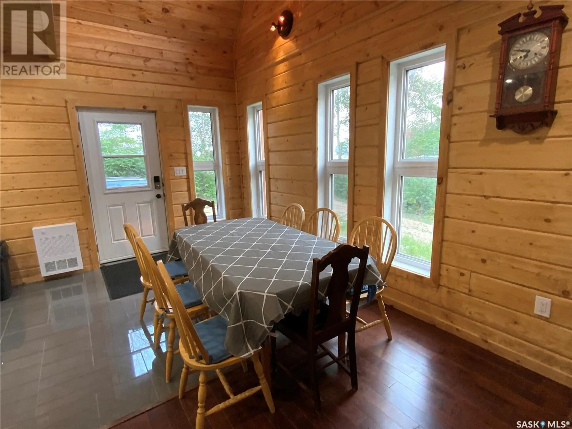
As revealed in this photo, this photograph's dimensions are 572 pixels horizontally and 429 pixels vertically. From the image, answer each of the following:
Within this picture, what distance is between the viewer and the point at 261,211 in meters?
4.45

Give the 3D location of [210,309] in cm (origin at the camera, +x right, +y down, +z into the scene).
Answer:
(-48, 60, 184)

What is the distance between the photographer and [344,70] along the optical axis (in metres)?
2.57

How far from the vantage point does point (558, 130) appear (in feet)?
4.88

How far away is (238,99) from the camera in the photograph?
4.28 metres

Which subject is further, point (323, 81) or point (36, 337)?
point (323, 81)

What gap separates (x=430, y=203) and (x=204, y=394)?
6.31 ft

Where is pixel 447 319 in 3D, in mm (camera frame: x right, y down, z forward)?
(1151, 750, 2098)

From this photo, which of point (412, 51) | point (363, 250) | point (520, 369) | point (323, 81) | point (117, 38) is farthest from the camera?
point (117, 38)

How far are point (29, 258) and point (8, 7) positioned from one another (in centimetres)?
247

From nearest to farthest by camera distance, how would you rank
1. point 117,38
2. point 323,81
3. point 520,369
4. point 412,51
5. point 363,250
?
point 363,250
point 520,369
point 412,51
point 323,81
point 117,38

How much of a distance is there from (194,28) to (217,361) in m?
3.89

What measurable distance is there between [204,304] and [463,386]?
1.54 m

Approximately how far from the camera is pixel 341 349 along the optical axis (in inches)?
70.7

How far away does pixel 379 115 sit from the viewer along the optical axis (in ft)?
7.66

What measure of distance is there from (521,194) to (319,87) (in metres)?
1.96

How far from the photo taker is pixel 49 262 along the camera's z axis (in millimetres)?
3211

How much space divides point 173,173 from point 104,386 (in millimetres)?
2757

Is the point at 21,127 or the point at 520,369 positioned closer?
the point at 520,369

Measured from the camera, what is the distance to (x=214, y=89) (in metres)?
4.11

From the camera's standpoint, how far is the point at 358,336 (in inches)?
81.7

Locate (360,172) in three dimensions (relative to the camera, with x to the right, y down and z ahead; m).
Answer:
(0.65, -0.37, 2.57)

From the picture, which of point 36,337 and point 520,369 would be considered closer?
point 520,369
